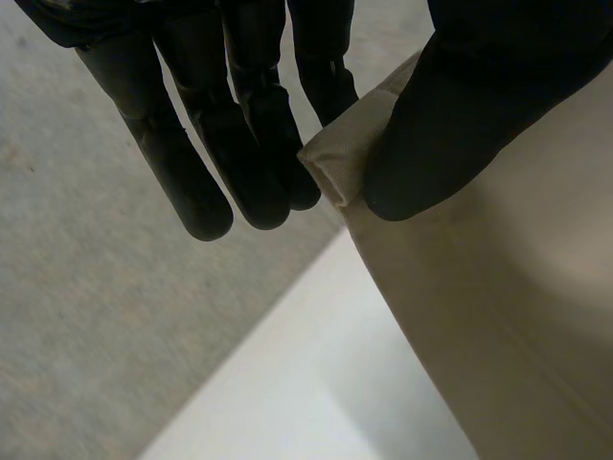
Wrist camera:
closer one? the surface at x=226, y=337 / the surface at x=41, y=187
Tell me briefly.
The surface at x=41, y=187 is the nearer one.
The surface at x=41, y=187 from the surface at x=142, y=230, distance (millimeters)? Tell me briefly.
The distance is about 135 millimeters.
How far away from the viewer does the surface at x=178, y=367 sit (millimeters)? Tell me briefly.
Somewhere near 560 millimeters.
